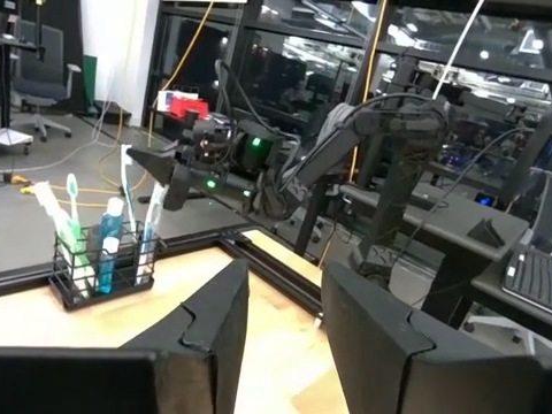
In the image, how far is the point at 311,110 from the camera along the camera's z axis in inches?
151.56

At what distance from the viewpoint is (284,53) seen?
3.96 meters

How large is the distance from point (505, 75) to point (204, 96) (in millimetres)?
3135

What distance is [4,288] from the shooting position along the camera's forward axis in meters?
0.53

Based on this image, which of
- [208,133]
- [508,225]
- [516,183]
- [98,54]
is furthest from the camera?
[98,54]

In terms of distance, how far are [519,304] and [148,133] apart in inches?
190.25

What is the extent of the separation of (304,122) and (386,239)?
3.39m

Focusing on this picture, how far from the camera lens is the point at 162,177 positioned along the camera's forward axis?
1.878 ft

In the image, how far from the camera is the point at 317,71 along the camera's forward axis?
3.78m

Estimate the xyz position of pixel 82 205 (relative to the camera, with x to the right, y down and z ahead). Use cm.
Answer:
(-144.7, -1.3, 266.9)

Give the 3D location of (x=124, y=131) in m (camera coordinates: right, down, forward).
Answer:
(-2.045, -1.017, 4.885)

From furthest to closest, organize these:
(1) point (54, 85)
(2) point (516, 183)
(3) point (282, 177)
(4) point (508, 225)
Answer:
1. (1) point (54, 85)
2. (4) point (508, 225)
3. (2) point (516, 183)
4. (3) point (282, 177)

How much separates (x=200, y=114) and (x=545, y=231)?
2377mm

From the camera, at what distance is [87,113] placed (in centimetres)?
498.5

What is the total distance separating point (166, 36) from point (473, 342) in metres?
5.61

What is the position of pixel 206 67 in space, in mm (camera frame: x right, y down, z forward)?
(-862, -1718, 4531)

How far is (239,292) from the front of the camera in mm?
83

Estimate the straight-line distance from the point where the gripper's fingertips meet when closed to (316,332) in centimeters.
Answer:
61.1

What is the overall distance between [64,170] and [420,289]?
3.15 m

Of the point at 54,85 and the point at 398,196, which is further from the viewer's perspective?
the point at 54,85

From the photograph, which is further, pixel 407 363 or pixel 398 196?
pixel 398 196

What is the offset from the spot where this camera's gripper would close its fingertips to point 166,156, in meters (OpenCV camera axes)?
(-0.171, -0.097, 0.449)

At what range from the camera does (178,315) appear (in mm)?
69

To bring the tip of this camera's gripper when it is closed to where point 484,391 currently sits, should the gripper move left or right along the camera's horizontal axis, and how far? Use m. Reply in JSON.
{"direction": "right", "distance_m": 0.021}

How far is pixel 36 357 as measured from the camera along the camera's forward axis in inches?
1.35

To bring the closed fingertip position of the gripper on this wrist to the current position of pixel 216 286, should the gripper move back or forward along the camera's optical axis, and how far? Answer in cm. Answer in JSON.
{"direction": "back", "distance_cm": 2.7}

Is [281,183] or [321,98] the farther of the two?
[321,98]
